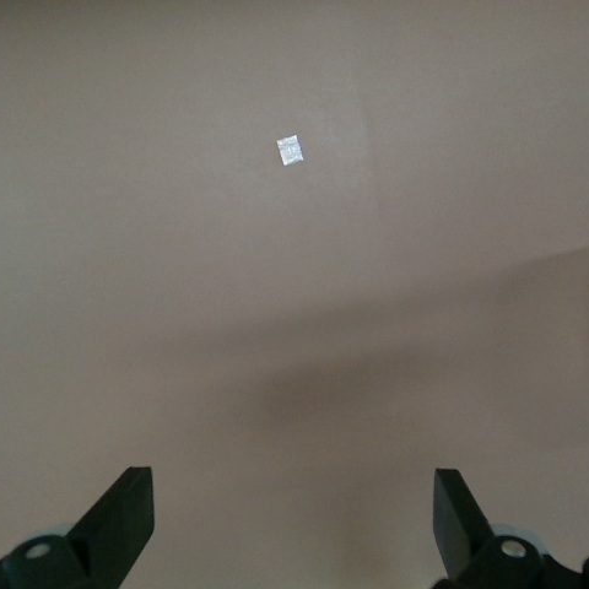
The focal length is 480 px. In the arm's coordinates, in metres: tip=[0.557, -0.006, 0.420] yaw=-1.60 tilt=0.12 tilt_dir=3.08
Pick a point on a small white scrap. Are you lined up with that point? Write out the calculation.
Small white scrap: pixel (288, 149)
Spot straight below the gripper: (317, 284)
Error right in the image ~ -0.028 m
Error up in the image ~ 0.152 m
Image right, in the arm's axes = (cos(yaw), sin(yaw)) = (cos(-1.60), sin(-1.60)) = (-0.029, -1.000)
Image up, in the arm's axes = (-sin(yaw), cos(yaw)) = (1.000, -0.029)
Move = error right * image right + error up * image up = -0.028 * (-0.029, -1.000) + 0.152 * (1.000, -0.029) = (0.153, 0.024) m
New position = tip + move = (0.557, -0.006) + (0.153, 0.024) = (0.710, 0.018) m
Distance to move = sqrt(0.153**2 + 0.024**2) = 0.155 m
Lined up (within 0.02 m)? 0.155 >= 0.02, so no
